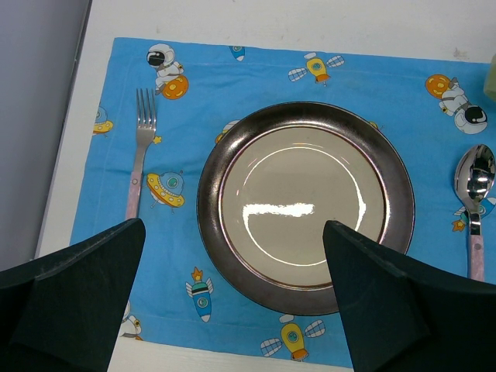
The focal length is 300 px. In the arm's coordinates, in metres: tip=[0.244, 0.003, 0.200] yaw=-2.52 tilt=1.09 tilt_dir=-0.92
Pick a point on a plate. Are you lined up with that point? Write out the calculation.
Plate: at (298, 166)
Spot straight below the gripper: (248, 241)
Error right in the picture: about 0.056 m
Error up in the picture: about 0.083 m
Picture right, in the arm's axes = (cos(yaw), sin(yaw)) = (cos(-2.52), sin(-2.52)) = (-0.813, -0.582)
Picture up, in the arm's axes = (-sin(yaw), cos(yaw)) = (0.582, -0.813)
Move = error right * picture right + error up * picture up = 0.056 * (-0.813, -0.582) + 0.083 * (0.582, -0.813) = (0.003, -0.100) m
Goal = tip + move = (0.244, 0.003) + (0.003, -0.100) = (0.247, -0.097) m
Length of the move = sqrt(0.003^2 + (-0.100)^2) = 0.100 m
Lined up (within 0.02 m)? 0.100 >= 0.02, so no
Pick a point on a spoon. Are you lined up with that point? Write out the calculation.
Spoon: at (474, 174)
Spot straight below the gripper: (248, 241)
Error right in the picture: about 0.238 m
Error up in the picture: about 0.069 m
Picture right, in the arm's axes = (cos(yaw), sin(yaw)) = (cos(-2.52), sin(-2.52)) = (-0.813, -0.582)
Picture up, in the arm's axes = (-sin(yaw), cos(yaw)) = (0.582, -0.813)
Move = error right * picture right + error up * picture up = 0.238 * (-0.813, -0.582) + 0.069 * (0.582, -0.813) = (-0.153, -0.195) m
Goal = tip + move = (0.244, 0.003) + (-0.153, -0.195) = (0.091, -0.192) m
Length of the move = sqrt((-0.153)^2 + (-0.195)^2) = 0.248 m
Lined up (within 0.02 m)? 0.248 >= 0.02, so no
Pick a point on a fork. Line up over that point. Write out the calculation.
Fork: at (145, 110)
Spot straight below the gripper: (248, 241)
Error right in the picture: about -0.129 m
Error up in the picture: about 0.160 m
Picture right, in the arm's axes = (cos(yaw), sin(yaw)) = (cos(-2.52), sin(-2.52)) = (-0.813, -0.582)
Picture up, in the arm's axes = (-sin(yaw), cos(yaw)) = (0.582, -0.813)
Move = error right * picture right + error up * picture up = -0.129 * (-0.813, -0.582) + 0.160 * (0.582, -0.813) = (0.198, -0.055) m
Goal = tip + move = (0.244, 0.003) + (0.198, -0.055) = (0.442, -0.052) m
Length of the move = sqrt(0.198^2 + (-0.055)^2) = 0.205 m
Lined up before the move (within 0.02 m)? 0.205 >= 0.02, so no
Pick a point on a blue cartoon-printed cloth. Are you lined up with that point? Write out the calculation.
Blue cartoon-printed cloth: at (429, 106)
Spot straight below the gripper: (248, 241)
Error right in the picture: about 0.211 m
Error up in the picture: about 0.156 m
Picture right, in the arm's axes = (cos(yaw), sin(yaw)) = (cos(-2.52), sin(-2.52)) = (-0.813, -0.582)
Picture up, in the arm's axes = (-sin(yaw), cos(yaw)) = (0.582, -0.813)
Move = error right * picture right + error up * picture up = 0.211 * (-0.813, -0.582) + 0.156 * (0.582, -0.813) = (-0.081, -0.250) m
Goal = tip + move = (0.244, 0.003) + (-0.081, -0.250) = (0.163, -0.247) m
Length of the move = sqrt((-0.081)^2 + (-0.250)^2) = 0.263 m
Lined up (within 0.02 m)? 0.263 >= 0.02, so no
